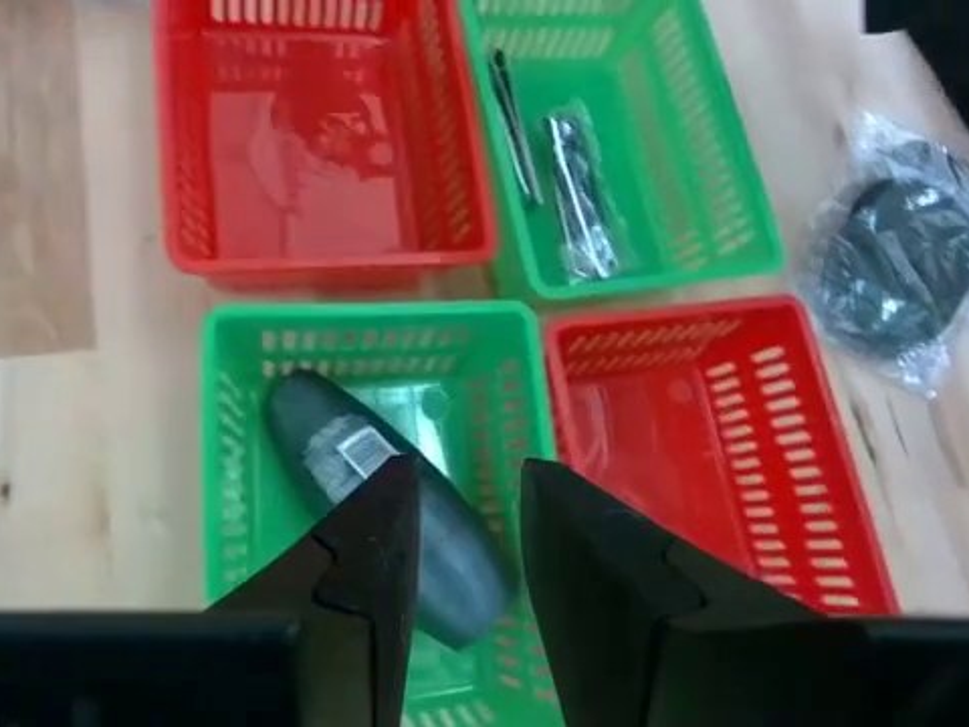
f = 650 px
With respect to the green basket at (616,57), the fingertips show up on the left side of the frame.
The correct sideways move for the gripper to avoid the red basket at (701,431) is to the left.
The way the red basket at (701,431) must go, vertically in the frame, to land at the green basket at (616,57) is up.
